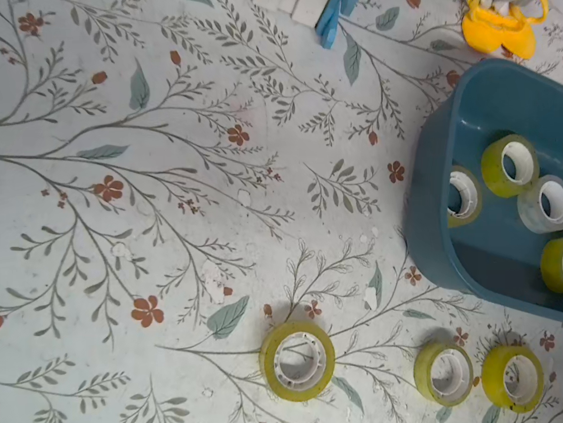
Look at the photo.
the spot at pixel <510, 84> camera depth (millimetres): 298
farther target (the spot at pixel <210, 169>, the spot at pixel <534, 12>): spot at pixel <534, 12>
Euclidean distance the spot at pixel <95, 195> to the spot at pixel <534, 12> (millimetres): 435
